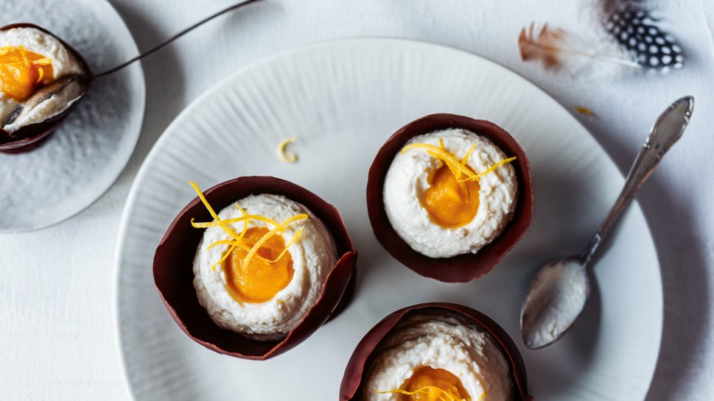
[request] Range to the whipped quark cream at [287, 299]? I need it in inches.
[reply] 12.5
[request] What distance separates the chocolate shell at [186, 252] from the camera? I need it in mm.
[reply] 337
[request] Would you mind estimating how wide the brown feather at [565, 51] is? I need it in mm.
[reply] 17
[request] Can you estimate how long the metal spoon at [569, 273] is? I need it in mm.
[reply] 131
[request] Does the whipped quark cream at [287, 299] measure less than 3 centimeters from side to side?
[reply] no
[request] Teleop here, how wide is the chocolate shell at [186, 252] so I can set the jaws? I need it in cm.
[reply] 8.3
